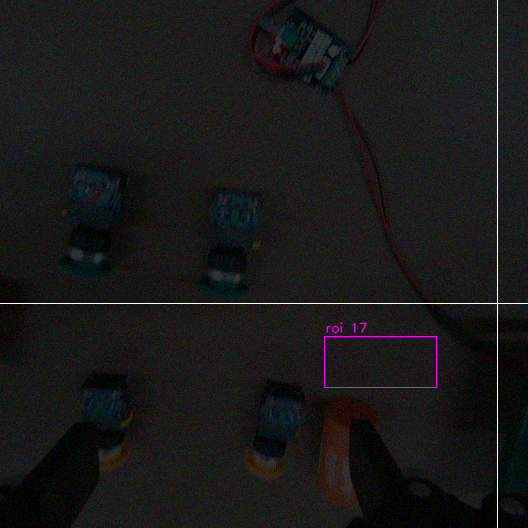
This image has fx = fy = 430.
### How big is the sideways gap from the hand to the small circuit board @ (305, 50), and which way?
Right: 4.5 centimetres.

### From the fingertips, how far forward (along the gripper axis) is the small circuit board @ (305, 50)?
13.4 centimetres.

